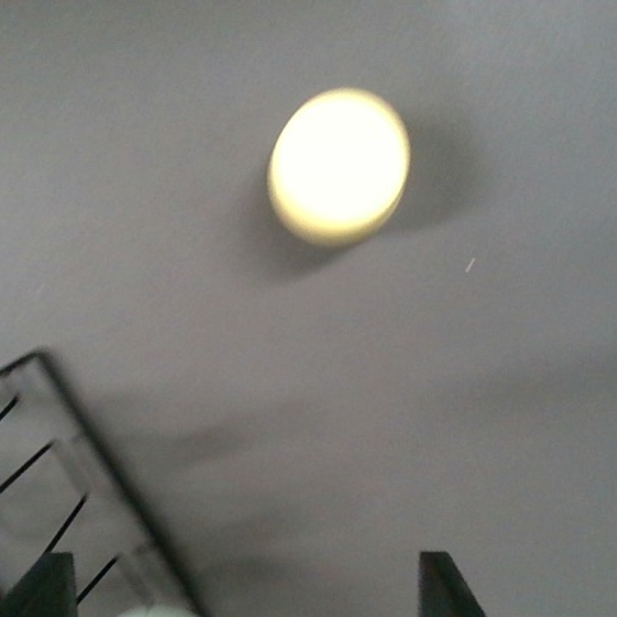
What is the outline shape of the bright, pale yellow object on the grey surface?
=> It has a rounded, oval outline.
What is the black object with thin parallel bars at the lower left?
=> A black wire rack
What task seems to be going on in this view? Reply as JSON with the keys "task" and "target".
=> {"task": "reaching to pick up an object", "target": "pale yellow object"}
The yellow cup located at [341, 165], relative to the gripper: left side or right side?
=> right
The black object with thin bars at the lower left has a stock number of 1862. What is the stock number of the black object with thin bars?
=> Its stock number is 1862.
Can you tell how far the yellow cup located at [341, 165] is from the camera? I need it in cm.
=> ~24.7 cm
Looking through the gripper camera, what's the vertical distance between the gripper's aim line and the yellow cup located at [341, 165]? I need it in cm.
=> up 13.4 cm
